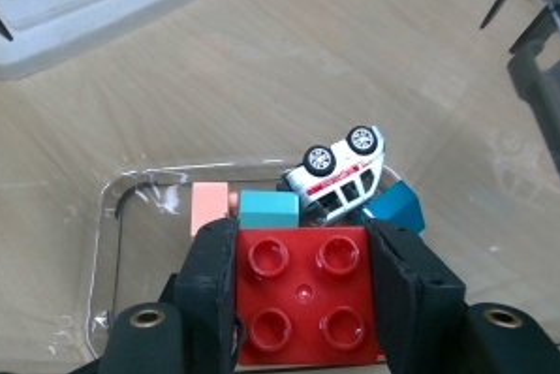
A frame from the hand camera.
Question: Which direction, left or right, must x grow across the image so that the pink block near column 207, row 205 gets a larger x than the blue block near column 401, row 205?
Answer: Left

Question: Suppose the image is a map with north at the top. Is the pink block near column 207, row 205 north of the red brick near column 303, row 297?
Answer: Yes

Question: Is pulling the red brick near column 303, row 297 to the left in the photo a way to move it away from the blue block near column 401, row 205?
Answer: Yes

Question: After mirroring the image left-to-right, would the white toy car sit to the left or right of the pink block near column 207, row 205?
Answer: Left

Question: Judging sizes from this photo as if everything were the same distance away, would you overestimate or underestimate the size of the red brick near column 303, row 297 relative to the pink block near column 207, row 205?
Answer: Overestimate

